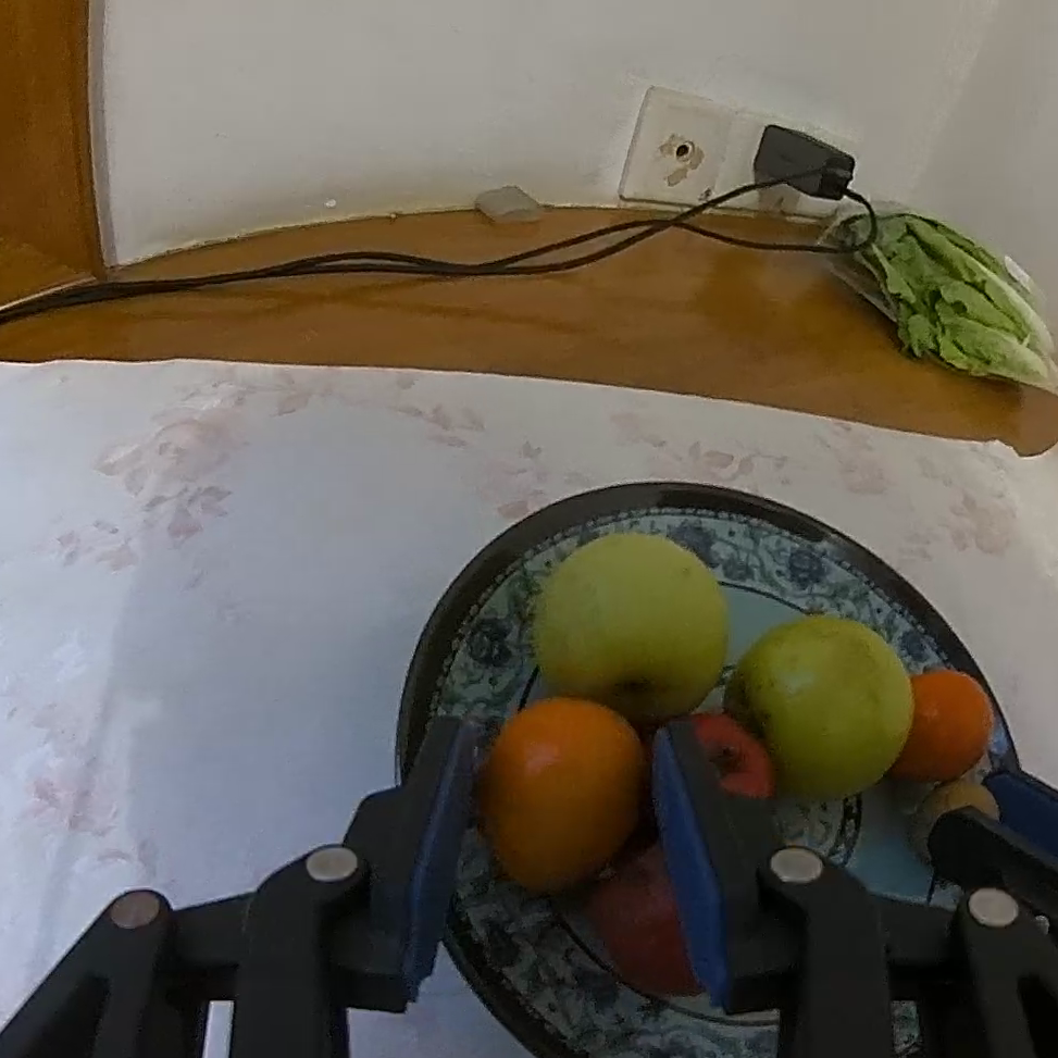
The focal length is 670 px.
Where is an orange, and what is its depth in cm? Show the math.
Location: (565, 768)
Edge pixels: (492, 748), (627, 838)
Size in the image = √((627 - 492)² + (838 - 748)²) = 162 px
True size ≈ 3.0 cm
Distance = focal length · true size / size in the image = 670 · 3.0 / 162 = 12.4 cm
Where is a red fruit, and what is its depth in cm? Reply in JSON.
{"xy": [632, 906], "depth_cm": 11.2}
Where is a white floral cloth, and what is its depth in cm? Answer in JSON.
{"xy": [119, 646], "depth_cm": 14.3}
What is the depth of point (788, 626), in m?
0.149
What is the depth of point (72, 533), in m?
0.158
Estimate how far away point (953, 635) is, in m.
0.190
